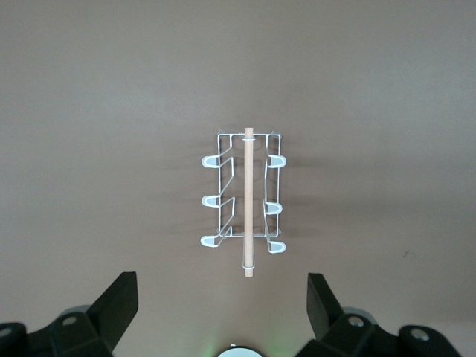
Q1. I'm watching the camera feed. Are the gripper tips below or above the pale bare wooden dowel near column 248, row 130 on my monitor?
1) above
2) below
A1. 2

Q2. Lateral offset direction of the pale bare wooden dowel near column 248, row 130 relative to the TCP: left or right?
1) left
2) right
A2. 2

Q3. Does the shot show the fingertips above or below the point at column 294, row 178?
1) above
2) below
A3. 2

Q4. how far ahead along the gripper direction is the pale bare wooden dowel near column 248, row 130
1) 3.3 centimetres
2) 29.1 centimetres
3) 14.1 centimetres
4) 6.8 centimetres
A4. 2

